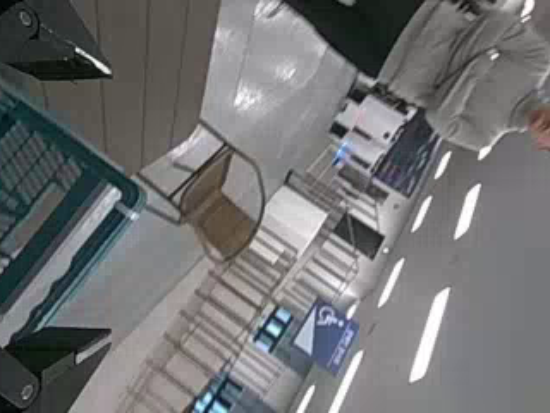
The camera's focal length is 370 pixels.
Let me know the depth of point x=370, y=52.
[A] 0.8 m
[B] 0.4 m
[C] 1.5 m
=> C
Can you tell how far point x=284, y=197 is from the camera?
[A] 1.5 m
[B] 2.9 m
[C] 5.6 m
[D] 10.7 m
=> C
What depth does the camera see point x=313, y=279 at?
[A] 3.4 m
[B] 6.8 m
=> B
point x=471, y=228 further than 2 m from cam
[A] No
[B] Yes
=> B
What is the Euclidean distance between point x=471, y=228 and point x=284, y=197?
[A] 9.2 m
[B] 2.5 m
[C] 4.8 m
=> B
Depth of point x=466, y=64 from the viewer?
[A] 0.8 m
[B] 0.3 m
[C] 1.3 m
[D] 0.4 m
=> C
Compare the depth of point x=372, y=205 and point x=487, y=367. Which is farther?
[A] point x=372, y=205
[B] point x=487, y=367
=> A
